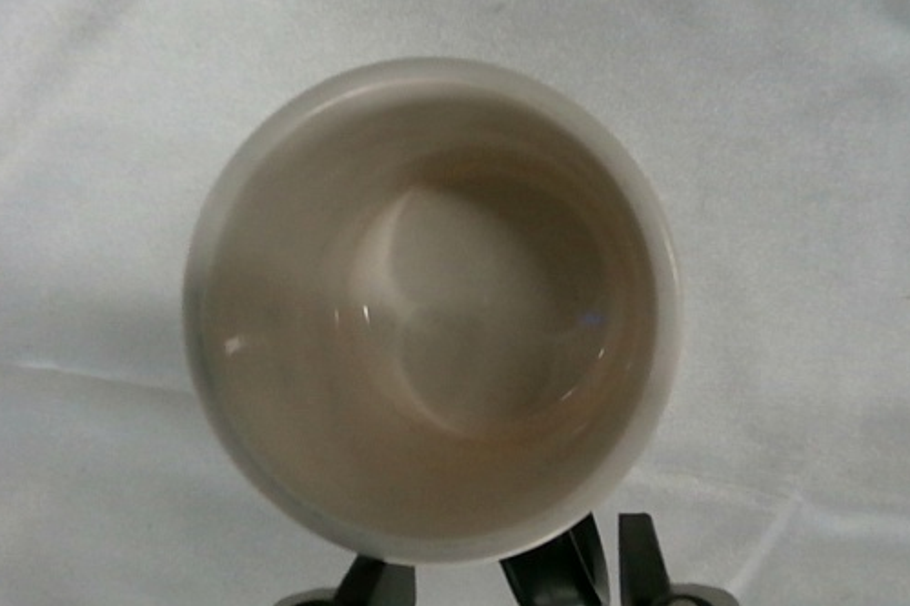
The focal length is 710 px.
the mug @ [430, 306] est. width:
5 in
